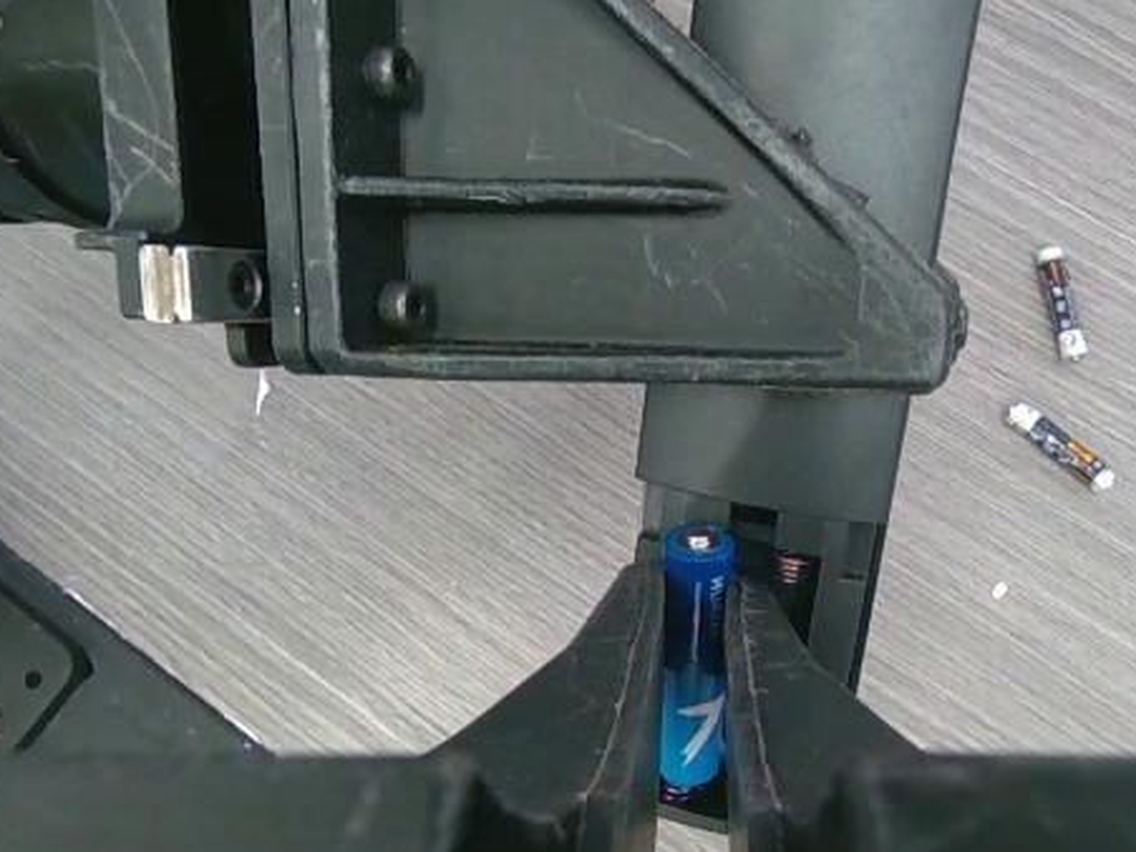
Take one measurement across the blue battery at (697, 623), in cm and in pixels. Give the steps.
Physical span ~ 3.8 cm
Opposite edges: (695, 788), (699, 525)
Apparent span = sqrt((699 - 695)**2 + (788 - 525)**2) = 263 px
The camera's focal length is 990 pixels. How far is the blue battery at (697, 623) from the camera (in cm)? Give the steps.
Depth = focal length * physical span / apparent span = 990 * 3.8 / 263 = 14.3 cm
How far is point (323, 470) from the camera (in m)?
0.359
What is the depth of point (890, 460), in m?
0.140
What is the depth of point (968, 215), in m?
0.374
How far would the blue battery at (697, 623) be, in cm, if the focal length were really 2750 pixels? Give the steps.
Depth = focal length * physical span / apparent span = 2750 * 3.8 / 263 = 39.7 cm
